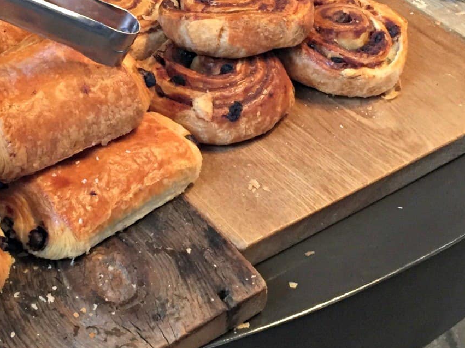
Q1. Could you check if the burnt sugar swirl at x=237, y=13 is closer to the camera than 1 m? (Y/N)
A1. Y

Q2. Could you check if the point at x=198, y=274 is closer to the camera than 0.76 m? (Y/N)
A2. Y

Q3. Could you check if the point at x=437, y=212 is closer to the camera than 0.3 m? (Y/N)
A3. N

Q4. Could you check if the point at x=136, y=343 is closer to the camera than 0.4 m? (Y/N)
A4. N

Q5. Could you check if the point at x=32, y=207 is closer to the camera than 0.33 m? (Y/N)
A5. N

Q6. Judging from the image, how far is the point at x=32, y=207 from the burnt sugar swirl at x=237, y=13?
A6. Looks like 16.3 cm.

